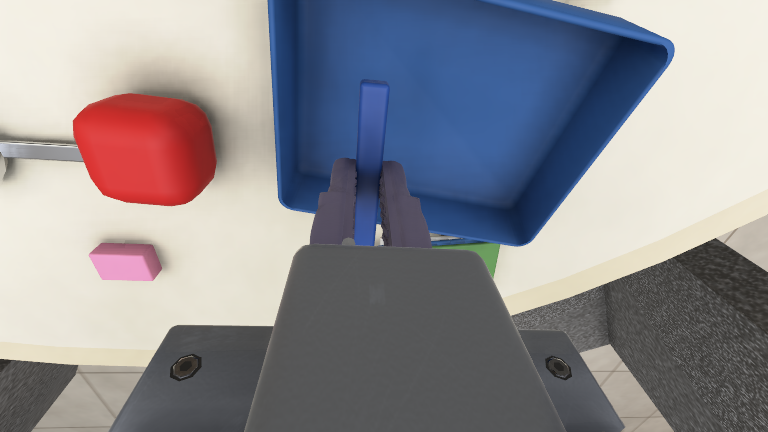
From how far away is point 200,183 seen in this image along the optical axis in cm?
20.3

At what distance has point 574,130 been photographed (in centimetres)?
19.6

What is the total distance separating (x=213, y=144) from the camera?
218mm

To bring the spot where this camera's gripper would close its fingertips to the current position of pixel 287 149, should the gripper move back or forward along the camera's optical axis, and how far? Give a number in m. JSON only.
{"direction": "forward", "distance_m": 0.032}

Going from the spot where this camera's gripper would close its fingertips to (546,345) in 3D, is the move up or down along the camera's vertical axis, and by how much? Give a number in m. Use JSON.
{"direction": "down", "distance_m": 0.049}

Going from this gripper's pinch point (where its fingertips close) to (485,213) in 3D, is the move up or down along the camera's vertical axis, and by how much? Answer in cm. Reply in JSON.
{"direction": "down", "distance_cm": 2.0}

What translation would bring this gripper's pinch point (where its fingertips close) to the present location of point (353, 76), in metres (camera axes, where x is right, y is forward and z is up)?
(-0.010, 0.025, 0.063)

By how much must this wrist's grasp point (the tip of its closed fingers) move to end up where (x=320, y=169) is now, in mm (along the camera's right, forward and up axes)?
(-40, 74, 13)

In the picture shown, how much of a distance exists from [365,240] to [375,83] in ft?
0.275

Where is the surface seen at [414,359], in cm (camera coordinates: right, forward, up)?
(0.3, 3.5, -1.6)

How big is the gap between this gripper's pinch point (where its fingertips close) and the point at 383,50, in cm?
7.5

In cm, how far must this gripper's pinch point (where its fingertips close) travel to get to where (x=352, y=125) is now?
6.3

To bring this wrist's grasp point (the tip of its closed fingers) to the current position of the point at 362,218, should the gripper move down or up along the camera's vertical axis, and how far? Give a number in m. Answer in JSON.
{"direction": "down", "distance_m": 0.024}

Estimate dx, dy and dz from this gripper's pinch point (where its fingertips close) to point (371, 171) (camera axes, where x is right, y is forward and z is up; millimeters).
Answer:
(2, -12, 0)

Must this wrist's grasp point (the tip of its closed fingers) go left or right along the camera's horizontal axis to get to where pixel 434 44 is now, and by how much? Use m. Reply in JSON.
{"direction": "right", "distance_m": 0.037}

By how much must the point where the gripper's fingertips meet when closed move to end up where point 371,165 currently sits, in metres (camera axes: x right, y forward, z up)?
(0.002, -0.013, 0.002)

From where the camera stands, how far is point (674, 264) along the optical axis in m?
0.431

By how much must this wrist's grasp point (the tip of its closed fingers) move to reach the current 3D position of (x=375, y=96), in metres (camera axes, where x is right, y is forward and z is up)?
(0.005, -0.031, 0.029)
